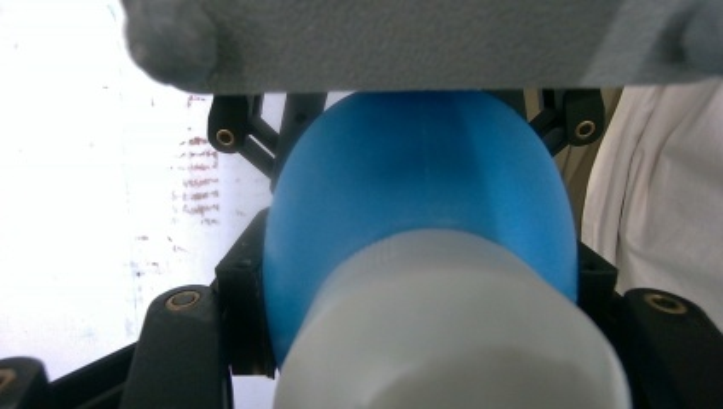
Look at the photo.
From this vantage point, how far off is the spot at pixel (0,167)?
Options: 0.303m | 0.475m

0.303m

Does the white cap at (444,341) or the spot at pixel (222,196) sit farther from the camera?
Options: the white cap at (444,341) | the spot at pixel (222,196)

the spot at pixel (222,196)

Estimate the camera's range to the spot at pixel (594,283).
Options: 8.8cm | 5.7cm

8.8cm

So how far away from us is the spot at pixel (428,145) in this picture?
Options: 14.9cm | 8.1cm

8.1cm

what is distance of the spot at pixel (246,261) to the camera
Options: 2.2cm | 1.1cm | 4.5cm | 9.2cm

9.2cm

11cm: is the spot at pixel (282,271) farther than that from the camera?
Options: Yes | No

No

